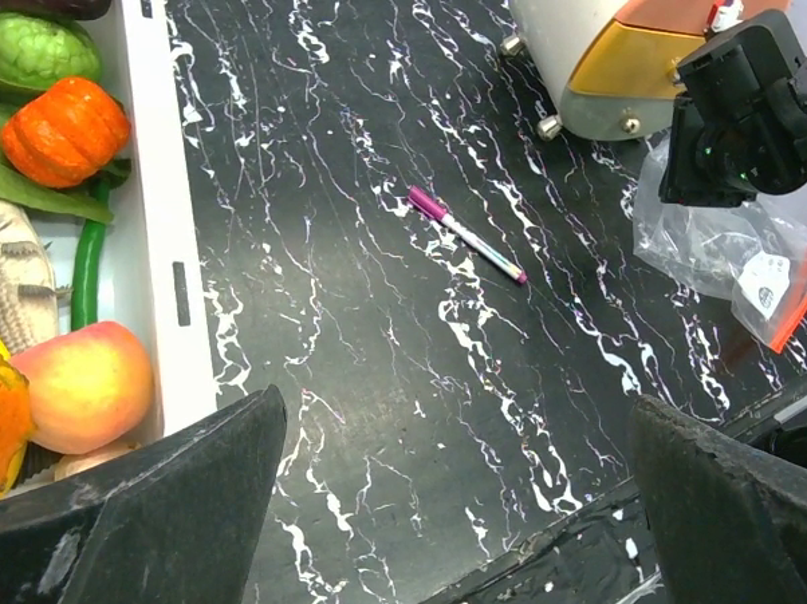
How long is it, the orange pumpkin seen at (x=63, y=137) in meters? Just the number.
0.074
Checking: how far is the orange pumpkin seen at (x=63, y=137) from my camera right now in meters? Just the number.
0.362
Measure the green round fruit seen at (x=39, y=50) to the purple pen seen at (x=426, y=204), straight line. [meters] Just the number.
0.314
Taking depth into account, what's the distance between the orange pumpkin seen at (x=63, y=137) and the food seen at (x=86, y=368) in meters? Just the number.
0.160
